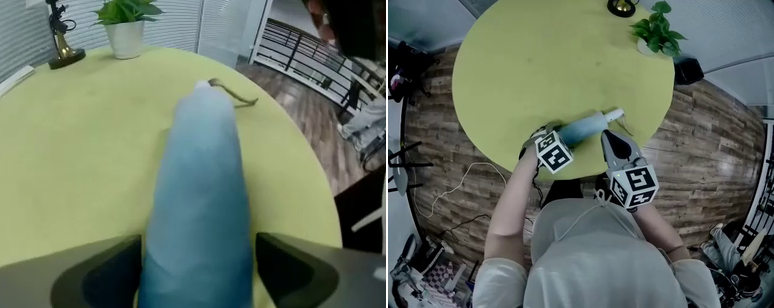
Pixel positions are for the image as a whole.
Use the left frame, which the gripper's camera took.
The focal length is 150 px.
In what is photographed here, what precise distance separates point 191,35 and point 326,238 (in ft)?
4.861

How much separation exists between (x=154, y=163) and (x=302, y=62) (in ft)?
11.728

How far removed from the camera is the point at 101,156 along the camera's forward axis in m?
0.152

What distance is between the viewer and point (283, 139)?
0.205 metres

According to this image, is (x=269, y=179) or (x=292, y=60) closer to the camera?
(x=269, y=179)

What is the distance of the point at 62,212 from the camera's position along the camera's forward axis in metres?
0.108

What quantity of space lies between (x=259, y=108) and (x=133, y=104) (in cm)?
21.5

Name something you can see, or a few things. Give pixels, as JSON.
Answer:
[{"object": "umbrella", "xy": [199, 205]}]

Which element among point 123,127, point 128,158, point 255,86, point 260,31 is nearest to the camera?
point 128,158

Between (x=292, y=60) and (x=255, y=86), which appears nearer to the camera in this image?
(x=255, y=86)

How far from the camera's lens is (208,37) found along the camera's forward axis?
49.91 inches

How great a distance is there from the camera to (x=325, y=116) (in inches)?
66.35

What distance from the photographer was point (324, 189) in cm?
15.7

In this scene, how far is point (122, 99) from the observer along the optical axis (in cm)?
22.7

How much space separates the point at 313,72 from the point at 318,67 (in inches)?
5.58

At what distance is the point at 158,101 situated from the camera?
0.751 ft

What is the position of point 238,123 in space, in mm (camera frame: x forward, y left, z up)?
(214, -67, 44)

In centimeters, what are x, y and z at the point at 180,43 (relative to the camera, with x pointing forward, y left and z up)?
(106.0, 9.8, 89.1)
